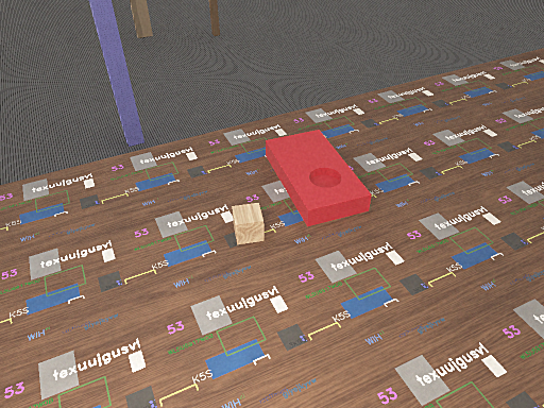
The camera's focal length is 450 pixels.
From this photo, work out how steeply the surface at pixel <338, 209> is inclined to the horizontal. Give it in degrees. Roughly 90°.
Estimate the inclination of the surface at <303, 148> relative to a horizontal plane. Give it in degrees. Roughly 0°.
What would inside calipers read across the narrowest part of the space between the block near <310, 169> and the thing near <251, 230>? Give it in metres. Roughly 0.06 m.
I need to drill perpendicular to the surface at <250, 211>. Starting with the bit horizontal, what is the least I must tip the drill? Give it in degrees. Roughly 90°.
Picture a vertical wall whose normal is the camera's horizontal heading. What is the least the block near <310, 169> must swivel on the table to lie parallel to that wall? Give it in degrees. Roughly 71°.
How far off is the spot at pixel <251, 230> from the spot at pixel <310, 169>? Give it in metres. Roughly 0.14 m.
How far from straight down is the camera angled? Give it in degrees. Roughly 49°.
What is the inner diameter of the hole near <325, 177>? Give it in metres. Roughly 0.05 m.
